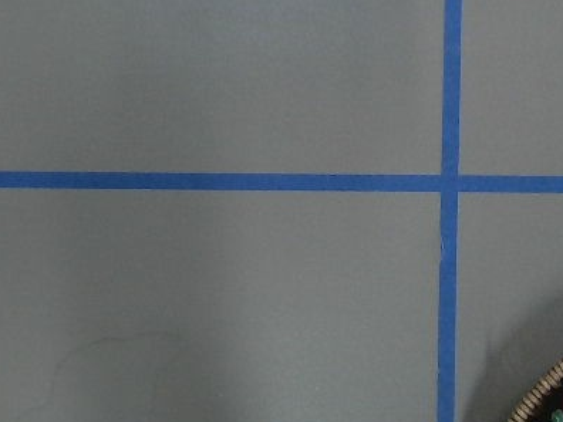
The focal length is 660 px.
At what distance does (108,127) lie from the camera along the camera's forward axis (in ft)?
1.259

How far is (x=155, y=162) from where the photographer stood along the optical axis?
0.384 metres

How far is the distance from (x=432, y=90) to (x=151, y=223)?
18.3 cm

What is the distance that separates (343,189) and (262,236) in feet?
0.180

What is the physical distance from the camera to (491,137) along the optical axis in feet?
1.272

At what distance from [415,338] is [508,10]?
0.200 m

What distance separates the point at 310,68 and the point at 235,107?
50mm

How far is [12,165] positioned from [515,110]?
29.8 centimetres

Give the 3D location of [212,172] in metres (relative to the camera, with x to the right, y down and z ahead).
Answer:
(-0.041, -0.023, 0.385)

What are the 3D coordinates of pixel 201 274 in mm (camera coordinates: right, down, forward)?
(-47, 38, 385)

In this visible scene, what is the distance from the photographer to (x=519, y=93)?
15.28 inches

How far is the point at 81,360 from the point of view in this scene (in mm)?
383

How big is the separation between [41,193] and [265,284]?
0.142 meters

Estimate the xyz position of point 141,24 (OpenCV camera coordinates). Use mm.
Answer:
(-83, -110, 384)

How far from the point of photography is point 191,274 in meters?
0.384

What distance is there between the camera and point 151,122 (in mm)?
384

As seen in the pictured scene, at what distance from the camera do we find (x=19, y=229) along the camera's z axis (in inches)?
15.07

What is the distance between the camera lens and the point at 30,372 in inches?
15.05
